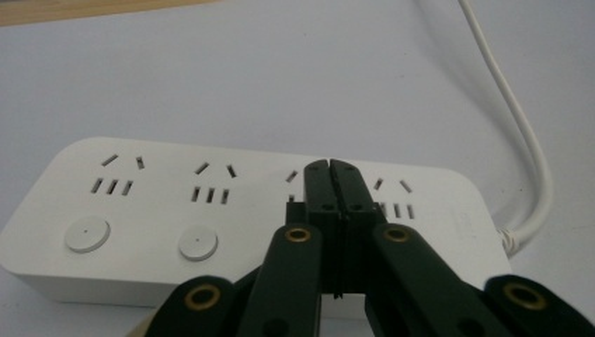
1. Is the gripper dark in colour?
yes, it's black
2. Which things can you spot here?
power strip, white cable, black gripper, pale tabletop
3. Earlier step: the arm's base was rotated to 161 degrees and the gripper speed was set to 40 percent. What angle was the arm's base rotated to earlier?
161 degrees
4. Estimate the distance between the camera and the power strip near (174, 204). Answer in centimeters. No need to be exact.
13
5. Can you measure the power strip near (174, 204) to the spot at pixel (435, 232) in centimeters? No need to be exact.
11
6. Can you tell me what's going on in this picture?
A black robot gripper hovers over a white power strip lying on a pale surface, with its cord running off to the right.
7. How far off is the spot at pixel (453, 181) from whoever took this picture in centimeters? No need to be exact.
15
